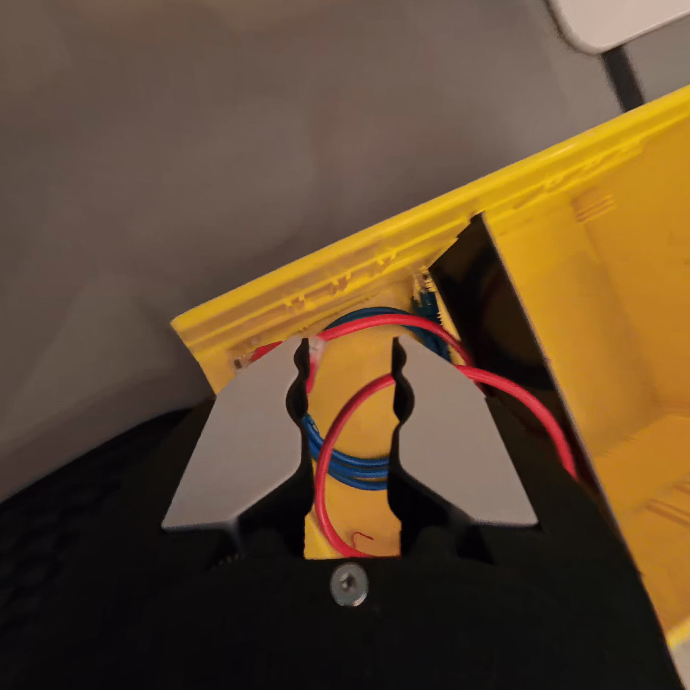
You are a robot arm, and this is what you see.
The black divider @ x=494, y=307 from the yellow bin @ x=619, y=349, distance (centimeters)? around 15.5 cm
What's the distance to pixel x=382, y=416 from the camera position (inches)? around 8.7 in
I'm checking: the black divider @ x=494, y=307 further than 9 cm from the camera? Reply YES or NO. YES
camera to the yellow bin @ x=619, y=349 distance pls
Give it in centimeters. around 24.5 cm
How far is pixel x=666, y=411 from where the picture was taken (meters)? around 0.242 m
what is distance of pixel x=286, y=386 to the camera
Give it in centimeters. around 9.9 cm
